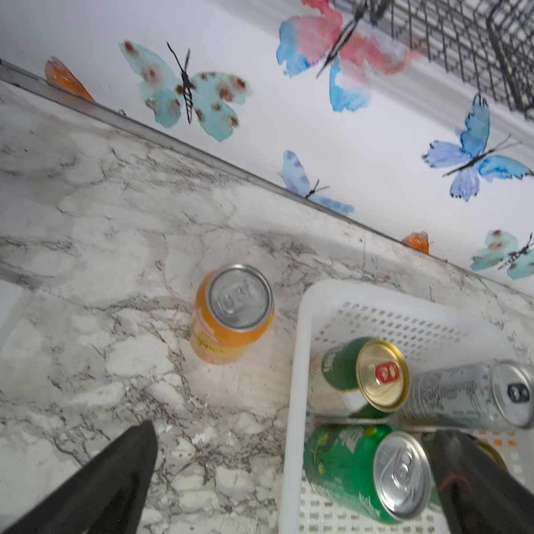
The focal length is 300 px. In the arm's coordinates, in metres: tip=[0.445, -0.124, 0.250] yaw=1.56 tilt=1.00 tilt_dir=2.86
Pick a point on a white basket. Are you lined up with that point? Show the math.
White basket: pixel (299, 370)
Going straight down, the gripper lands at: (201, 439)
Error right in the image ≈ 0.057 m
Error up in the image ≈ 0.047 m
Image right, in the arm's axes = (cos(yaw), sin(yaw)) = (cos(1.56), sin(1.56)) = (0.011, 1.000)
Image up, in the arm's axes = (-sin(yaw), cos(yaw)) = (-1.000, 0.011)
Move = error right · image right + error up · image up = 0.057 · (0.011, 1.000) + 0.047 · (-1.000, 0.011) = (-0.046, 0.058) m
Target = tip + move = (0.445, -0.124) + (-0.046, 0.058) = (0.399, -0.066) m
Distance to move = √((-0.046)² + 0.058²) = 0.074 m
Lined up (within 0.02 m)? 0.074 ≥ 0.02, so no
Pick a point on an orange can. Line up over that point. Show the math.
Orange can: pixel (233, 314)
Going straight down, the gripper lands at: (201, 439)
Error right in the image ≈ -0.001 m
Error up in the image ≈ 0.080 m
Image right, in the arm's axes = (cos(yaw), sin(yaw)) = (cos(1.56), sin(1.56)) = (0.011, 1.000)
Image up, in the arm's axes = (-sin(yaw), cos(yaw)) = (-1.000, 0.011)
Move = error right · image right + error up · image up = -0.001 · (0.011, 1.000) + 0.080 · (-1.000, 0.011) = (-0.080, 0.000) m
Target = tip + move = (0.445, -0.124) + (-0.080, 0.000) = (0.365, -0.124) m
Distance to move = √((-0.080)² + 0.000²) = 0.080 m
Lined up already (within 0.02 m)? 0.080 ≥ 0.02, so no
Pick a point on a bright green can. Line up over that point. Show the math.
Bright green can: pixel (364, 471)
Going straight down, the gripper lands at: (201, 439)
Error right in the image ≈ 0.106 m
Error up in the image ≈ -0.020 m
Image right, in the arm's axes = (cos(yaw), sin(yaw)) = (cos(1.56), sin(1.56)) = (0.011, 1.000)
Image up, in the arm's axes = (-sin(yaw), cos(yaw)) = (-1.000, 0.011)
Move = error right · image right + error up · image up = 0.106 · (0.011, 1.000) + (-0.020) · (-1.000, 0.011) = (0.021, 0.106) m
Target = tip + move = (0.445, -0.124) + (0.021, 0.106) = (0.466, -0.018) m
Distance to move = √(0.021² + 0.106²) = 0.108 m
Lined up already (within 0.02 m)? 0.108 ≥ 0.02, so no
